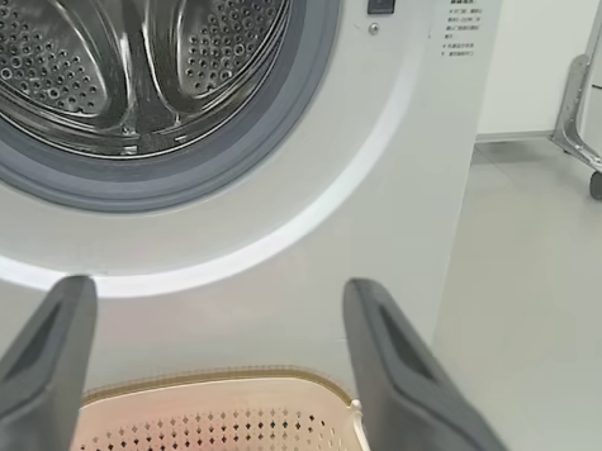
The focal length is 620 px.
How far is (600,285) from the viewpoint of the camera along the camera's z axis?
0.98 metres

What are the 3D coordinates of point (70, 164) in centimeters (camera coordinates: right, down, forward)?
(-18.7, -4.9, 49.0)

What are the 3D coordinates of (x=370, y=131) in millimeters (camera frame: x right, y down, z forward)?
(57, -77, 525)

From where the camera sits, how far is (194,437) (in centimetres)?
58.8

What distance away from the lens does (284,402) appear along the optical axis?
23.10 inches

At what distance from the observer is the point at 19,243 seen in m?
0.50

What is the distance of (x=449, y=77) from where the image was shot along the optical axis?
1.638 ft

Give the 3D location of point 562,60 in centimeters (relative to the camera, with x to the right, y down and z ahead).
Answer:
(48.7, -31.0, 121.9)

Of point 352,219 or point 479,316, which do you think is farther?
point 479,316

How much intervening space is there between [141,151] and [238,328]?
190 mm

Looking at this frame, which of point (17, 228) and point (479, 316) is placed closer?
point (17, 228)

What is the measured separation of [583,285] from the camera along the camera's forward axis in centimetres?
97.5

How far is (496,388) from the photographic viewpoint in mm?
777

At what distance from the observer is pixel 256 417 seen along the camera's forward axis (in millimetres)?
592

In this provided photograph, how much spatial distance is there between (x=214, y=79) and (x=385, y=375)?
0.44 metres

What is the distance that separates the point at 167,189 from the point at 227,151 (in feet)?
0.19

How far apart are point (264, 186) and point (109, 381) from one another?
23.7cm

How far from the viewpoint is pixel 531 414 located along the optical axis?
74.6 cm

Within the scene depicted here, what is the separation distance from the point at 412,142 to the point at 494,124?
812mm

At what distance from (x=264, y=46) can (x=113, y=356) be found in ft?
1.01
